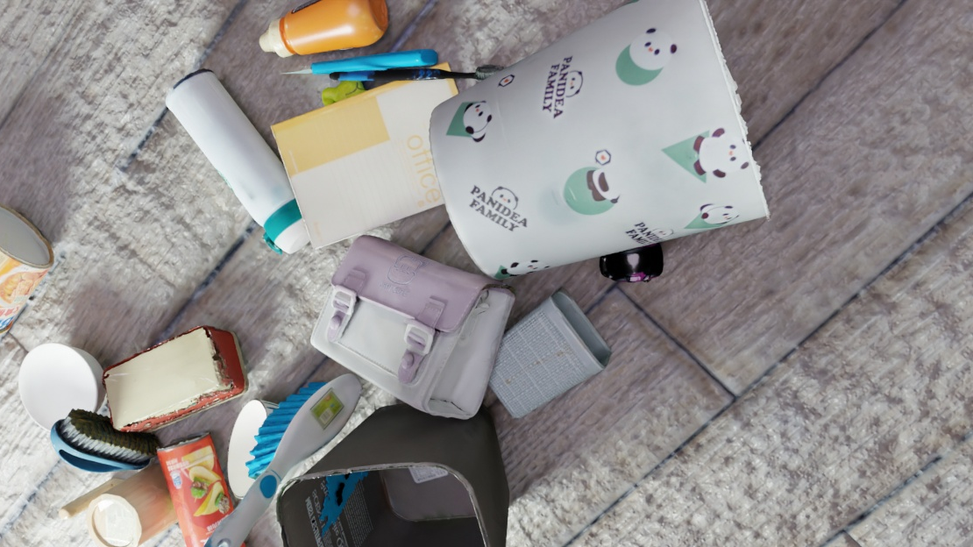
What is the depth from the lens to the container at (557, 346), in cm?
84.5
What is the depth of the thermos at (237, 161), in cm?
92.1
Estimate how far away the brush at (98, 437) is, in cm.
99.5
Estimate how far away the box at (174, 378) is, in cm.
97.2
